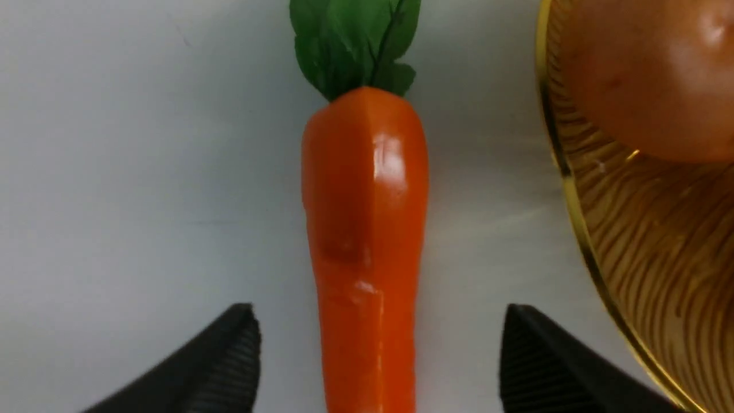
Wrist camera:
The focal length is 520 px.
Quick one: depth of pixel 151,77 in millimetres? Roughly 211 mm
distance from camera to pixel 597,95 in millimetres? Roughly 149 mm
Range to pixel 588,73 in millimetres? Roughly 149 mm
Which lies at a shorter distance from the camera: pixel 672,264 or pixel 230,324? Pixel 230,324
Does the gap between the lens and pixel 238,140 exceed 400 mm? True or false? False
How far into the scene is pixel 381,262, counting from the camera in millimetres? Roughly 160 mm
